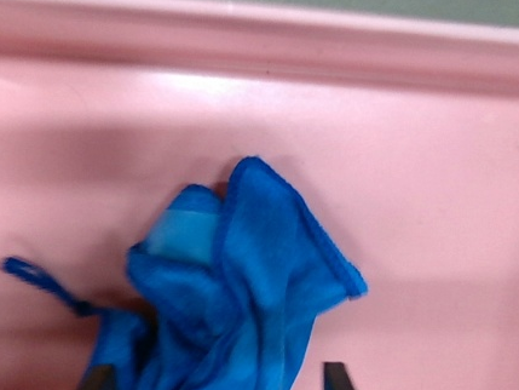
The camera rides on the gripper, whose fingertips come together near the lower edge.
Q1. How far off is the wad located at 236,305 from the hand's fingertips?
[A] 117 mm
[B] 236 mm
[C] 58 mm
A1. [C]

